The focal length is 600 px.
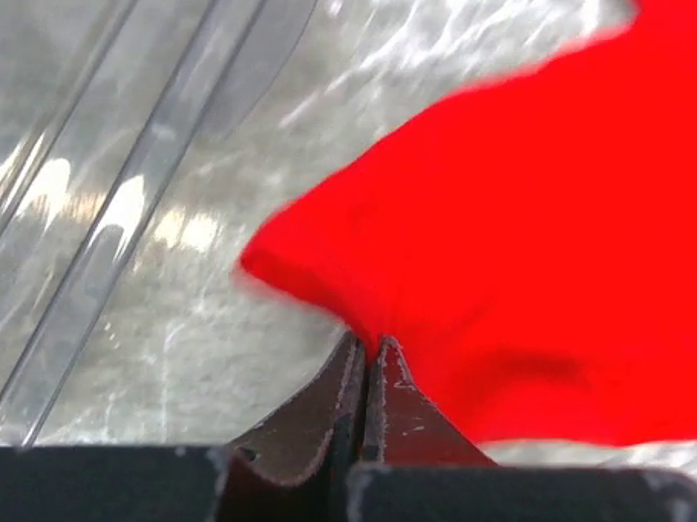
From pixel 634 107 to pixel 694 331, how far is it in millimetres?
133

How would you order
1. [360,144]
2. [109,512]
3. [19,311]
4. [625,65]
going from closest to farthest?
[109,512] → [19,311] → [360,144] → [625,65]

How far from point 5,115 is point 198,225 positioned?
8.9 centimetres

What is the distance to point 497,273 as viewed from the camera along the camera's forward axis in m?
0.31

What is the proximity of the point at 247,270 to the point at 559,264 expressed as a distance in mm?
164

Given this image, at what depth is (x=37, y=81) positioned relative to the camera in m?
0.27

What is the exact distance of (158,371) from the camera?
0.886ft

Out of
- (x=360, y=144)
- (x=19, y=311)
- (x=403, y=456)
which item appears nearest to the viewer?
(x=403, y=456)

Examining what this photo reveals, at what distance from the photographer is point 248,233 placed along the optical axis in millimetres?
283

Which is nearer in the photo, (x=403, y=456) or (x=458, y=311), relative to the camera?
(x=403, y=456)

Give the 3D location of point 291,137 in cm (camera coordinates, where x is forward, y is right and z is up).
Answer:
(29.0, -2.6, 5.9)

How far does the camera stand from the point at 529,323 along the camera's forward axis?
30.7cm

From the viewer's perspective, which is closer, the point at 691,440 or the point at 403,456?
the point at 403,456

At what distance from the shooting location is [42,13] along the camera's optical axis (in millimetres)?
266

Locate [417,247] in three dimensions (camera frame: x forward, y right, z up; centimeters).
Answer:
(29.9, 3.5, 0.7)

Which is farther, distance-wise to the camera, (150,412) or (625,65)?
(625,65)

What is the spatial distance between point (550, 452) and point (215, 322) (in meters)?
0.19

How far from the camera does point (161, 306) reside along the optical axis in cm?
27.2

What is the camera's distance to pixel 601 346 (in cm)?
31.5

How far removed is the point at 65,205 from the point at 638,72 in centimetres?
30.4

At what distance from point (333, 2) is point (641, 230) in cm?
20.6

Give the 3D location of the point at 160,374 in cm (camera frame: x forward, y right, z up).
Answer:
(27.0, -8.3, -5.0)

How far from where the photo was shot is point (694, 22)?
336 mm
